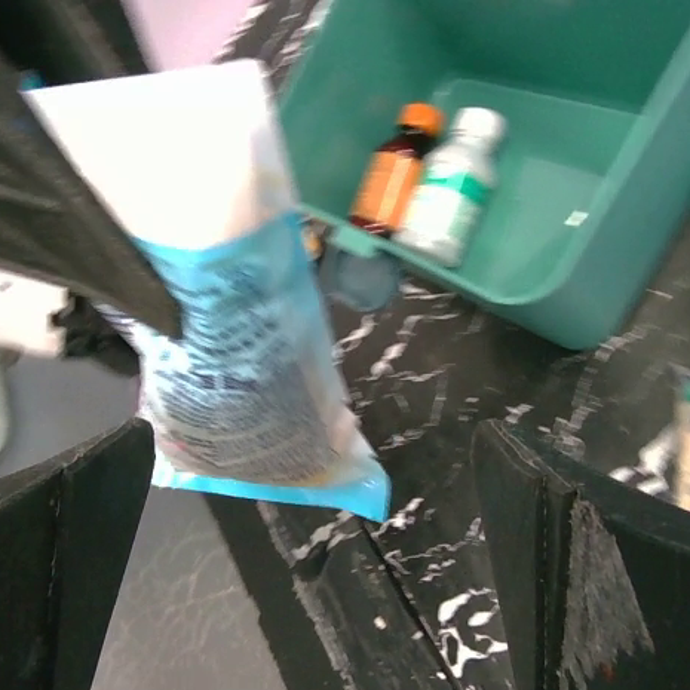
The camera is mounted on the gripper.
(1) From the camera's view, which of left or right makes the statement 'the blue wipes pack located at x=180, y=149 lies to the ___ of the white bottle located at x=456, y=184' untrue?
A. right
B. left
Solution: A
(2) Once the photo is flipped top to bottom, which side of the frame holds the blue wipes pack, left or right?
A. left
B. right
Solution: A
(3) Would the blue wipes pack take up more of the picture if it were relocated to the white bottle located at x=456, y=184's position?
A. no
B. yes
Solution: A
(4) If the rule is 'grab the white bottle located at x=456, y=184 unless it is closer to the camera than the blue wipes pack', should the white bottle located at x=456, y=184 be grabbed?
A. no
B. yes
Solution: B
